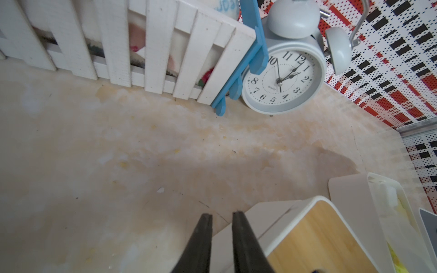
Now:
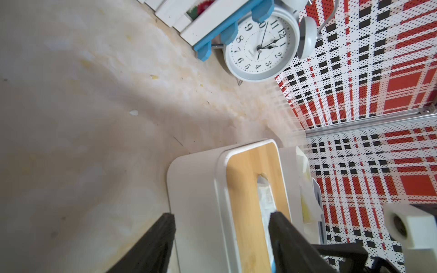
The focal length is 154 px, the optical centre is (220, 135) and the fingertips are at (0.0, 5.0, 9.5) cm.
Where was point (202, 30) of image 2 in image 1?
[212, 93]
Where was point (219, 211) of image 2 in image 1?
out of view
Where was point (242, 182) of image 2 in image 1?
out of view
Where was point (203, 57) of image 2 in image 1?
[219, 113]
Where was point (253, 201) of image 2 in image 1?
out of view
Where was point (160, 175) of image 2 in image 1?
[187, 242]
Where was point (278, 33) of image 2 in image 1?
[295, 61]
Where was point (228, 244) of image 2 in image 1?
out of view
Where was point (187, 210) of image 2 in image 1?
out of view
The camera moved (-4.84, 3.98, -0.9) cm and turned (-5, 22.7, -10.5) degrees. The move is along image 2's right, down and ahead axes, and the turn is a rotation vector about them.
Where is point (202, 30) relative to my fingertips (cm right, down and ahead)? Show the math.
In image 1: (212, 93)
Lens distortion: small
With the camera's turn undone = (212, 93) rotated by (5, -22.7, 10.5) degrees = (156, 66)
Disparity in x = 156 - 202 = -46 px
Pixels from centre = 156 - 220 = -64 px
Depth = (focal length * move right - pixels from centre * move ahead) / disparity = (154 * (-4.84) - (-64) * (-0.9)) / (-46) = (-745.36 - 57.6) / (-46) = -802.96 / (-46) = 17.5 cm
Right of the camera: about -2.1 cm
Down from the camera: about -11.1 cm
From the fingertips = (right, down, depth) - fingertips = (-2.1, -11.1, 17.5) - (0.0, 5.0, 9.5) = (-2.1, -16.1, 8.0) cm
Between the fingers? no
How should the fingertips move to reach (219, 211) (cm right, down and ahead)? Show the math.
In image 1: out of view, so can't triangulate
Depth: about 10.1 cm
Right of the camera: about -0.1 cm
Down from the camera: about 4.7 cm
From the fingertips = (right, down, depth) - fingertips = (-0.1, 4.7, 10.1) - (0.0, 5.0, 9.5) = (-0.1, -0.3, 0.6) cm
Between the fingers? maybe
